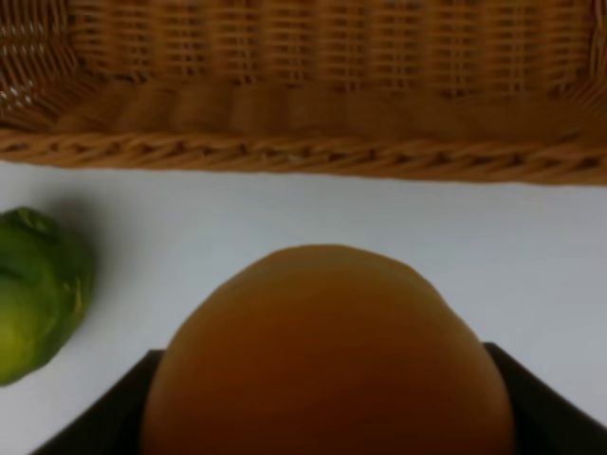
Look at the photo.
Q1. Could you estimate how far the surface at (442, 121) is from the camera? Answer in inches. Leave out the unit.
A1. 9

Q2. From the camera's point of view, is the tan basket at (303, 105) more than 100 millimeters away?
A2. Yep.

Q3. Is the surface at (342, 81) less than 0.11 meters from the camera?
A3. Nope.

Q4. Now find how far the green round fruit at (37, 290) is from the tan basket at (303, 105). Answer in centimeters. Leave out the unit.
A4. 14

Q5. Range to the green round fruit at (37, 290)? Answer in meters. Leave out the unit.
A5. 0.24

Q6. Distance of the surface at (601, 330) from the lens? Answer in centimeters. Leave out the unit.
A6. 29

